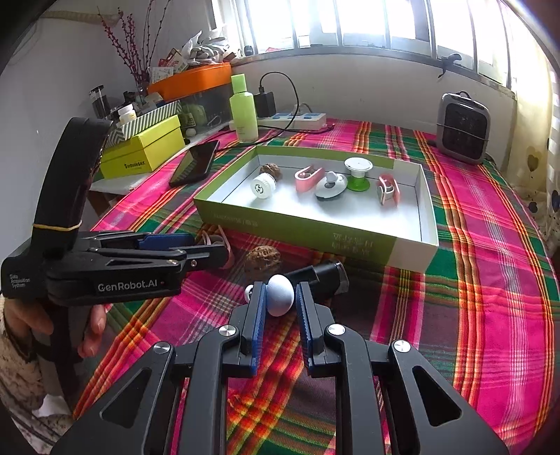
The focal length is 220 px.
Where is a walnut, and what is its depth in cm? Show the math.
Location: (263, 263)
Edge pixels: (244, 264), (280, 262)
Size in pixels = sqrt((280 - 244)**2 + (264 - 262)**2) = 36 px
Real size ~ 2.8 cm
Distance = focal length * real size / size in pixels = 220 * 2.8 / 36 = 17.1 cm
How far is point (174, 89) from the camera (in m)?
0.483
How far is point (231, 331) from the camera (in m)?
0.078
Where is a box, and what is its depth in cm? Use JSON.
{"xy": [387, 236], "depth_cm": 14.7}
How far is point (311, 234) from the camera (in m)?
0.181
